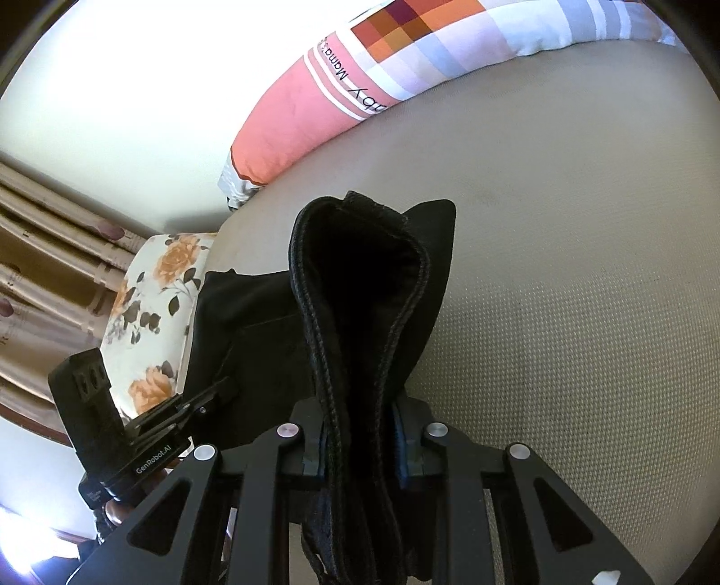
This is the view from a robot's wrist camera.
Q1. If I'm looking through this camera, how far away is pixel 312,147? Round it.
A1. Estimated at 18 inches.

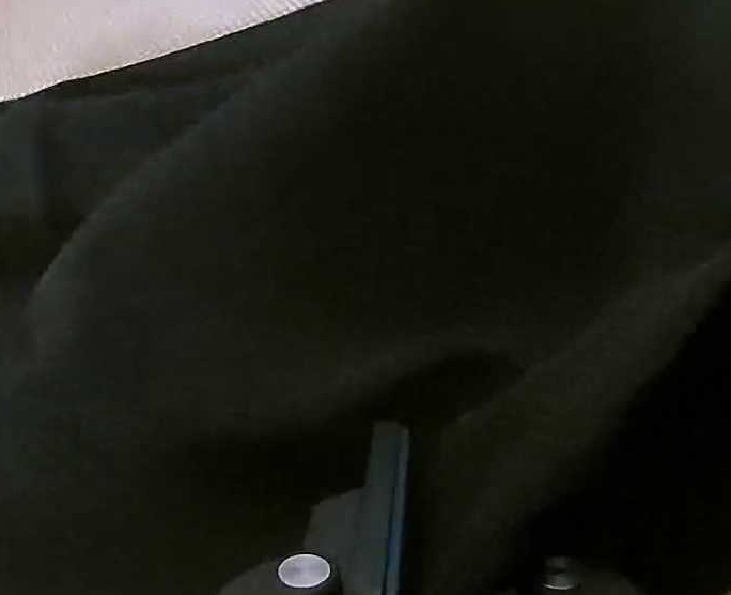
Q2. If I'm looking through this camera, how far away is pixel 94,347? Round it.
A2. Estimated at 5 inches.

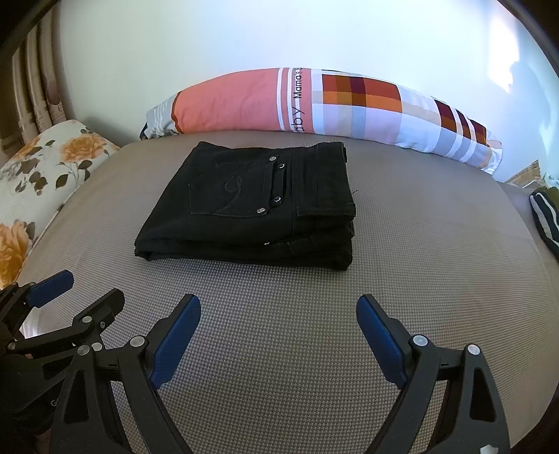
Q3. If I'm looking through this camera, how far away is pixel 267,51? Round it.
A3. Estimated at 15 inches.

